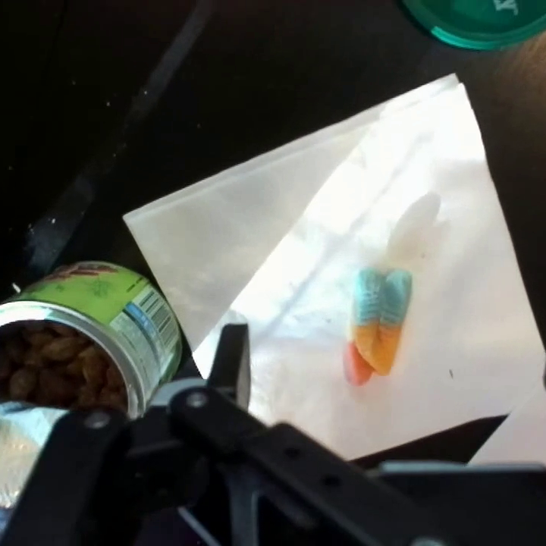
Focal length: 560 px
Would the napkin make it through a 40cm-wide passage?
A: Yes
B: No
A
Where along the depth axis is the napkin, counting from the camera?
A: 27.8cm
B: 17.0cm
A
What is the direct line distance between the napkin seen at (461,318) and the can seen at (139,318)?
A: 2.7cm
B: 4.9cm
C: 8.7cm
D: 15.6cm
D
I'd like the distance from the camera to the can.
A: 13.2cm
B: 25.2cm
B
